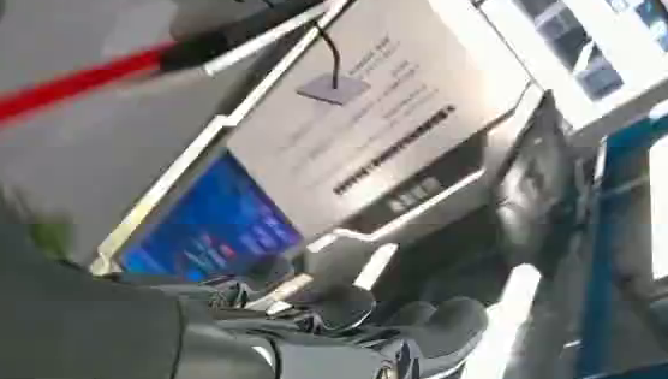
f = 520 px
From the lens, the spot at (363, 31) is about 5.0 m away.
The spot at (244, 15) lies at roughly 1.0 m from the camera.
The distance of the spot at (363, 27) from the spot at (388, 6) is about 0.3 m.
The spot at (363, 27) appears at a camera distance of 5.0 m.
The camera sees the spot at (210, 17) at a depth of 1.1 m.
